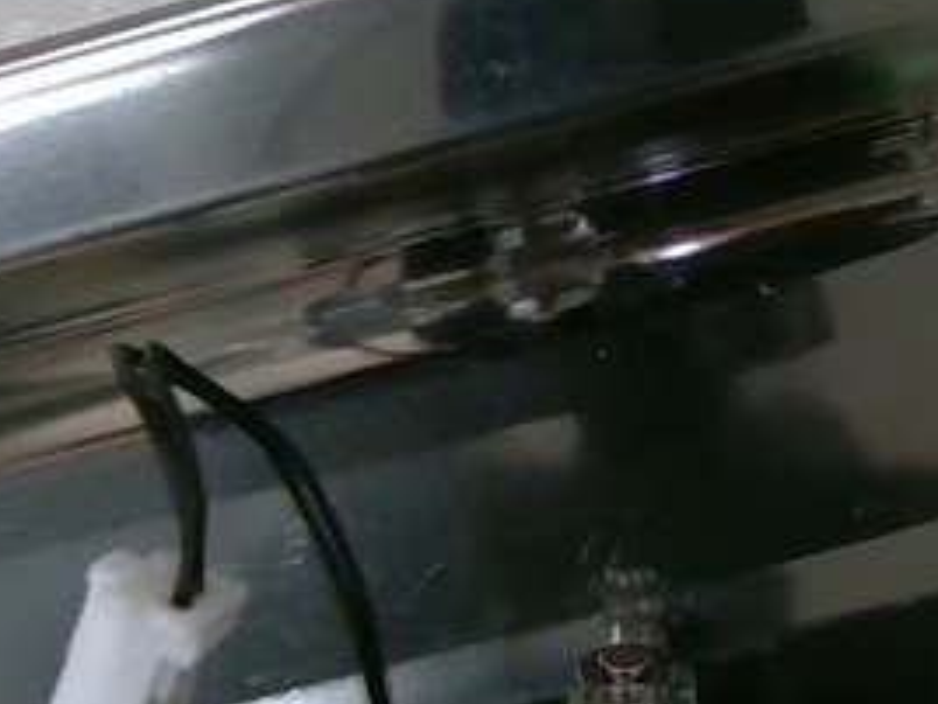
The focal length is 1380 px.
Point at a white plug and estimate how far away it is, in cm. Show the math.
Location: (127, 684)
Endpoints: (76, 637), (192, 695)
Size in the image = sqrt((192 - 76)**2 + (695 - 637)**2) = 130 px
Actual size ~ 1.1 cm
Distance from the camera = focal length * actual size / size in the image = 1380 * 1.1 / 130 = 11.7 cm
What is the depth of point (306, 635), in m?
0.112
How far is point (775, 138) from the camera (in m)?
0.105
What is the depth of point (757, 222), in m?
0.108
